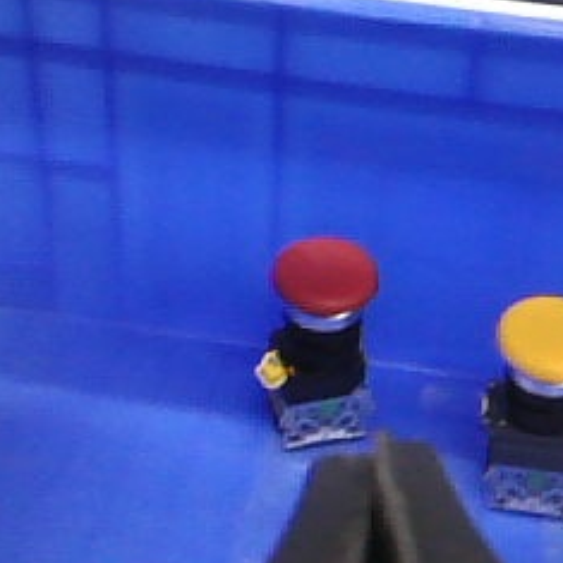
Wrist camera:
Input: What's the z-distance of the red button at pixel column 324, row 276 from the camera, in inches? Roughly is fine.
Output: 16 inches or so.
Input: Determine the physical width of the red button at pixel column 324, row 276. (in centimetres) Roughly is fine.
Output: My estimate is 4 centimetres.
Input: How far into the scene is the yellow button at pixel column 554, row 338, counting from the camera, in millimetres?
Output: It's roughly 388 millimetres from the lens.
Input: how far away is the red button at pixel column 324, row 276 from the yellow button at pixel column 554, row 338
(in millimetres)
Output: About 82 millimetres apart.
